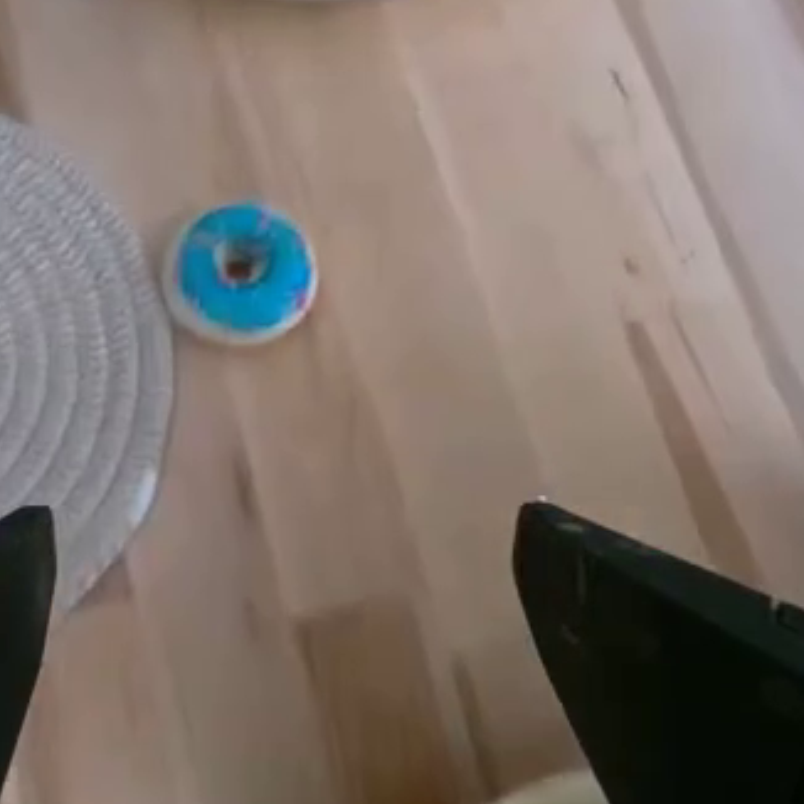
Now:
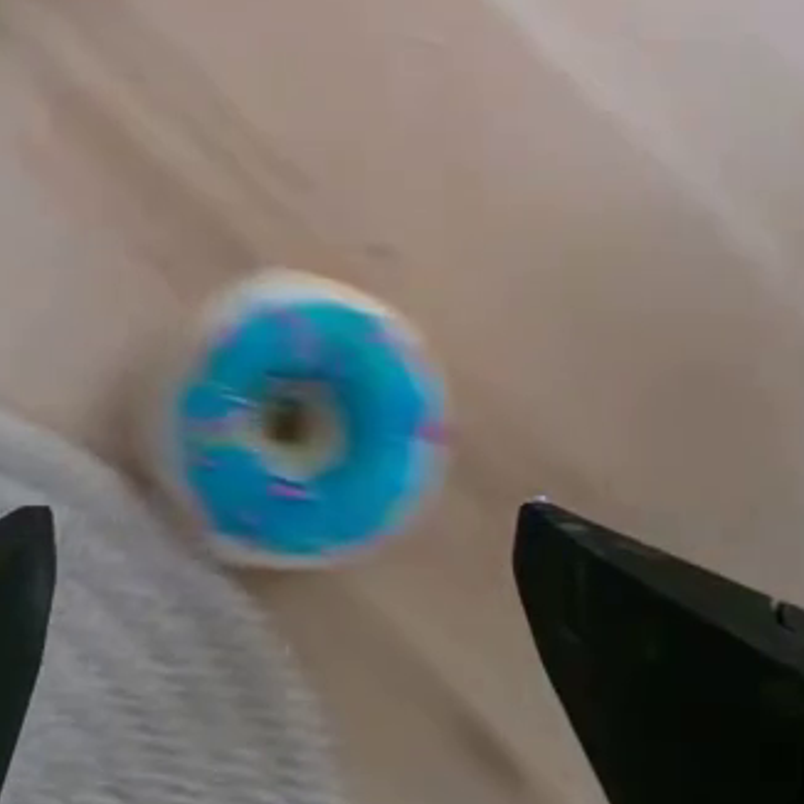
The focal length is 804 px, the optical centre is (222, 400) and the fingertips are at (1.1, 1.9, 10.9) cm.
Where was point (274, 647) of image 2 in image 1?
[169, 365]
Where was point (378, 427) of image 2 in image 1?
[277, 279]
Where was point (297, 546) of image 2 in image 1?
[211, 314]
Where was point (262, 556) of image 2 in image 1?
[191, 314]
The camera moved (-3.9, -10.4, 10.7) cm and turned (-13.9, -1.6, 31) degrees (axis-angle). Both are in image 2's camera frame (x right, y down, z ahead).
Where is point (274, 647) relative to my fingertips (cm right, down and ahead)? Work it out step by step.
Match in image 1: (169, 365)
Lens distortion: small
Without the rotation = (169, 365) rotated by (13.9, 1.6, -31) degrees = (125, 202)
Shift in y = 202 - 647 = -445 px
Pixels from centre = 202 - 400 = -198 px
Depth = (focal length × move down - pixels from centre × move ahead) / shift = (804 × (-10.4) - (-198) × 10.7) / (-445) = (-8361.6 - (-2118.6)) / (-445) = -6243 / (-445) = 14.0 cm
Right of the camera = (x - centre x) × depth / focal length = (274 - 222) × 14.0 / 804 = 0.9 cm
Down from the camera = (y - centre y) × depth / focal length = (647 - 400) × 14.0 / 804 = 4.3 cm
From the fingertips = (right, down, depth) - fingertips = (0.9, 4.3, 14.0) - (1.1, 1.9, 10.9) = (-0.2, 2.4, 3.1) cm
Is that point where the fingertips would close? no
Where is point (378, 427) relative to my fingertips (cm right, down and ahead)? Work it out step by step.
Match in image 1: (277, 279)
Lens distortion: small
Without the rotation = (277, 279) rotated by (13.9, 1.6, -31) degrees = (174, 59)
Shift in y = 59 - 427 = -368 px
Pixels from centre = 59 - 400 = -341 px
Depth = (focal length × move down - pixels from centre × move ahead) / shift = (804 × (-10.4) - (-341) × 10.7) / (-368) = (-8361.6 - (-3648.7)) / (-368) = -4712.9 / (-368) = 12.8 cm
Right of the camera = (x - centre x) × depth / focal length = (378 - 222) × 12.8 / 804 = 2.5 cm
Down from the camera = (y - centre y) × depth / focal length = (427 - 400) × 12.8 / 804 = 0.4 cm
From the fingertips = (right, down, depth) - fingertips = (2.5, 0.4, 12.8) - (1.1, 1.9, 10.9) = (1.4, -1.5, 1.9) cm
Is that point where the fingertips would close? no
